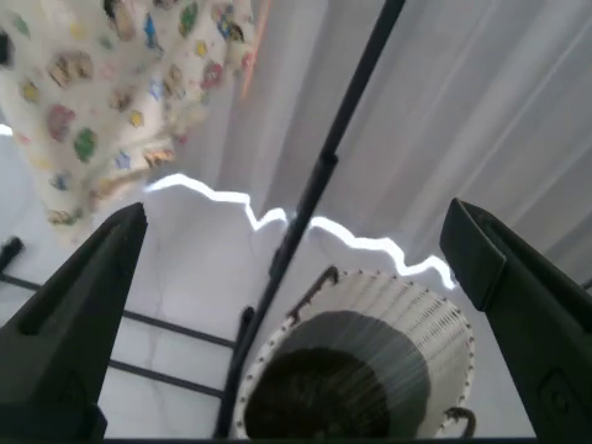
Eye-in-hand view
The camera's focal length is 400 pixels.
Prompt: is the point at (239,315) closer than 2 metres to the camera
A) No
B) Yes
Response: B)

Prompt: Between the point at (239,315) and the point at (15,220), what's the distance?
A) 0.76 metres
B) 0.50 metres
C) 1.74 metres
D) 1.15 metres
Response: A)

Prompt: How far is the point at (498,426) located from the point at (275,206)?
A) 1.00 metres
B) 2.02 metres
Response: A)

Prompt: Looking at this photo, would you say the point at (275,206) is nearer to the camera than the point at (498,426)?
A) No
B) Yes
Response: A)

Prompt: Hey, which is nearer the camera, the point at (154,142) or the point at (15,220)?
A) the point at (154,142)
B) the point at (15,220)
Response: A)

Prompt: How far does the point at (154,142) sit from the point at (121,350)?
A) 0.20 metres
B) 0.67 metres
C) 0.37 metres
Response: B)

Prompt: Distance of the point at (121,350) from the lens?
A) 0.59 metres
B) 1.74 metres
C) 2.99 metres
D) 1.01 metres
Response: D)

